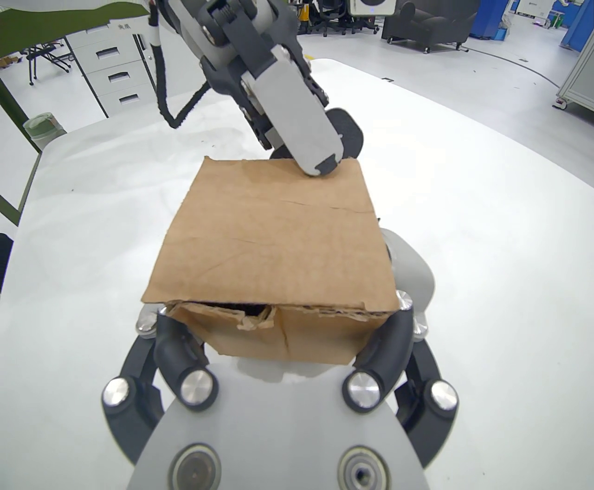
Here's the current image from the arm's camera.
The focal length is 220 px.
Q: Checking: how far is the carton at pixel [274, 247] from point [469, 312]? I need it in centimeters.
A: Approx. 16.4 cm
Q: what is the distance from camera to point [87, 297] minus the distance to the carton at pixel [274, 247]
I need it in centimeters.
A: Approx. 10.2 cm
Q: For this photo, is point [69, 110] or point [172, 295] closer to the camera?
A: Point [172, 295]
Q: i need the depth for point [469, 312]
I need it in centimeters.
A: Approx. 15.5 cm
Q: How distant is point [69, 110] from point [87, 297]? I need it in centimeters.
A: Approx. 319.9 cm
